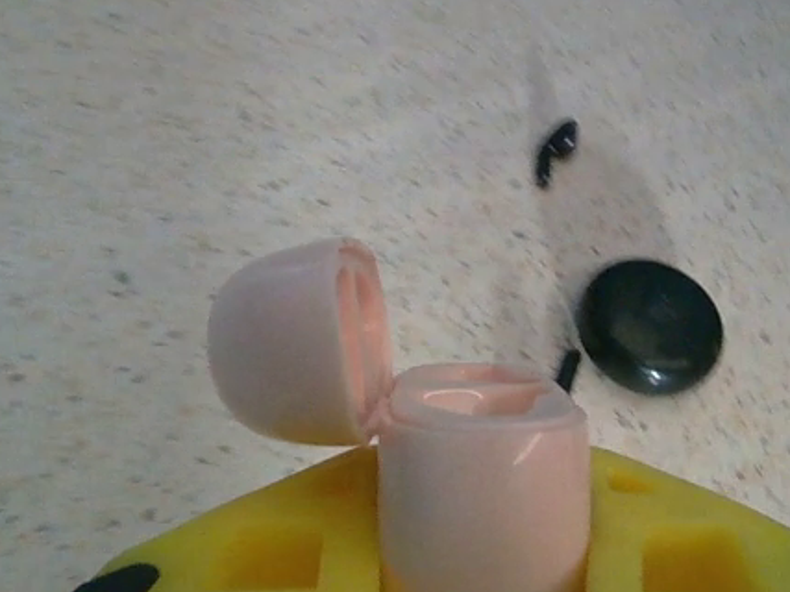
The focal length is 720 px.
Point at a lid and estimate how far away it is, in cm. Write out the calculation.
Pixel: (300, 370)
Opposite edges: (292, 249), (305, 443)
Size in the image = sqrt((305 - 292)^2 + (443 - 249)^2) = 194 px
Physical size: about 1.8 cm
Distance = focal length * physical size / size in the image = 720 * 1.8 / 194 = 6.7 cm
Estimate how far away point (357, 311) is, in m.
0.069
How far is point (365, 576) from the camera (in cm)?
6.2
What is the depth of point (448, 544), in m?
0.060
